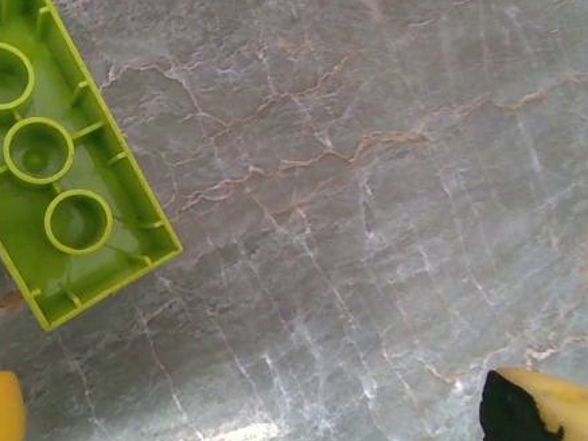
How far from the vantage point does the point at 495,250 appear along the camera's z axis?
189 millimetres

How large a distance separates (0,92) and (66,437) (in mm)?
79

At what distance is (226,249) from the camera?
0.460 feet

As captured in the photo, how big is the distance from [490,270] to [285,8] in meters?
0.110

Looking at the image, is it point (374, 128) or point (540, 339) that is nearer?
point (374, 128)

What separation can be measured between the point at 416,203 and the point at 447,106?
0.117 feet

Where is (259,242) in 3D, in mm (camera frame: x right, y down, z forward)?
(-10, 6, 145)

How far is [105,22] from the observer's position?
0.411 ft

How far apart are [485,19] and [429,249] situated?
0.085 m

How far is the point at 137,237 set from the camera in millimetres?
119

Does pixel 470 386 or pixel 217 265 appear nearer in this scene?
pixel 217 265

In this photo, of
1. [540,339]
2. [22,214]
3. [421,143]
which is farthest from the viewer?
[540,339]

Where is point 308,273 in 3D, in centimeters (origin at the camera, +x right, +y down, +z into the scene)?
(0.4, 1.5, 15.2)

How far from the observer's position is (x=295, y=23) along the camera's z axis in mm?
152

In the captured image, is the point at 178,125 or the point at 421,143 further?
the point at 421,143

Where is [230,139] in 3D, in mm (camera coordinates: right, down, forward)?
(-17, -22, 141)

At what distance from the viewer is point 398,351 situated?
0.167m

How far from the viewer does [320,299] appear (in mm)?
154

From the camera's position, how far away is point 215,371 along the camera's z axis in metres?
0.138

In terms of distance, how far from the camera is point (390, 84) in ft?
0.554

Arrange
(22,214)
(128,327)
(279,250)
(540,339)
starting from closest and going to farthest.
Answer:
(22,214)
(128,327)
(279,250)
(540,339)

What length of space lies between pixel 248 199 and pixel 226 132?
0.019m
